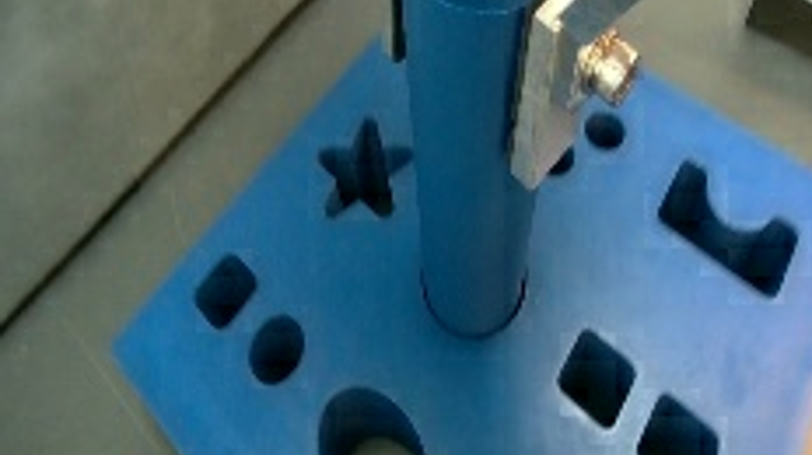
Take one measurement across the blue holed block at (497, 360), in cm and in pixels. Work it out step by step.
True size ≈ 24.5 cm
Opposite edges: (187, 262), (794, 454)
Size in pixels = √((794 − 187)² + (454 − 262)²) = 637 px
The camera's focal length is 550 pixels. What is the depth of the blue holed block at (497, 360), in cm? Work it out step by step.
Depth = focal length × true size ÷ size in pixels = 550 × 24.5 ÷ 637 = 21.2 cm
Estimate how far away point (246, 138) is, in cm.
33.4
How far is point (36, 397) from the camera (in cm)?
27.1
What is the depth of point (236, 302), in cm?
25.6
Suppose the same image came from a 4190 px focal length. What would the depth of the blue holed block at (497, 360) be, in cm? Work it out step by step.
Depth = focal length × true size ÷ size in pixels = 4190 × 24.5 ÷ 637 = 161.2 cm
